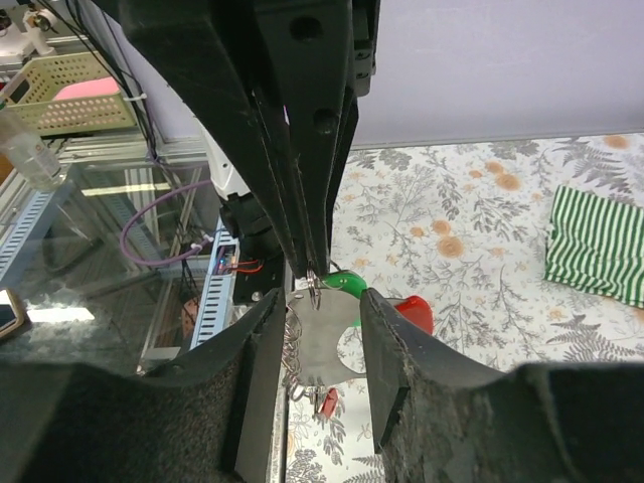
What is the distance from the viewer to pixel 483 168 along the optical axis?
0.691 m

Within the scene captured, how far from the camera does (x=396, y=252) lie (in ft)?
1.936

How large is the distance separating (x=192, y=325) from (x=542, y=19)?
28.47 inches

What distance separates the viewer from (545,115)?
76.7 centimetres

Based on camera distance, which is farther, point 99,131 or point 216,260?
point 99,131

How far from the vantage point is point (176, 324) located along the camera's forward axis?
0.541 metres

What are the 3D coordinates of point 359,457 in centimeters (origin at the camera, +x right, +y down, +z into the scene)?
(3.7, 22.8, 42.1)

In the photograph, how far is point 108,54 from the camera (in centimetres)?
65.7

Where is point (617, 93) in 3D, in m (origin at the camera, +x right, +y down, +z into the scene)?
(0.549, -0.288, 0.733)

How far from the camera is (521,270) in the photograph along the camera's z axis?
55.4cm

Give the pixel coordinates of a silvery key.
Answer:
(317,352)

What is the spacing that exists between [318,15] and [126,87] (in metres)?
0.749

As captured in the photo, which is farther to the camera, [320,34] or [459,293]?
[459,293]

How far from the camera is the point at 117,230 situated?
0.668 m

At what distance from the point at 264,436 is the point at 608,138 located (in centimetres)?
85.6

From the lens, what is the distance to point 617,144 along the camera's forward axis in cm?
70.6

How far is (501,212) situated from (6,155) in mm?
848

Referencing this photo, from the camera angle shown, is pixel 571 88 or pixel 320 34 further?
pixel 571 88
